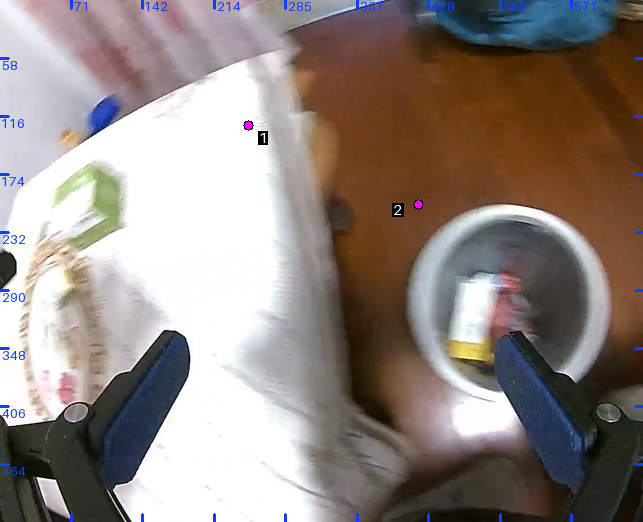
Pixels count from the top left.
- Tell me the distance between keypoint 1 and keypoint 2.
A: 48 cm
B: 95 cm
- A
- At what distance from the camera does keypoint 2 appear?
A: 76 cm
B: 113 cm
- A
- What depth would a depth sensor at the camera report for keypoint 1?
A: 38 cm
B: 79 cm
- A
